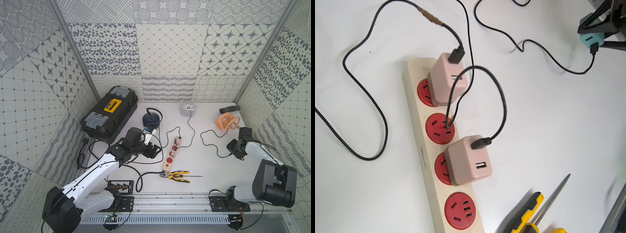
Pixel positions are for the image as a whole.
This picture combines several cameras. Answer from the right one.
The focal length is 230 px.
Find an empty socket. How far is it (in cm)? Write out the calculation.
Pixel: (461, 211)
Endpoints: (444, 214), (475, 207)
Apparent size = sqrt((475 - 444)^2 + (214 - 207)^2) = 32 px
Real size ≈ 3.5 cm
Distance from the camera = focal length * real size / apparent size = 230 * 3.5 / 32 = 25.2 cm
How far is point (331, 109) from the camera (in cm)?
25.7
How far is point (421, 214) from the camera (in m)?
0.257
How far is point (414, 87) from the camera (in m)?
0.274
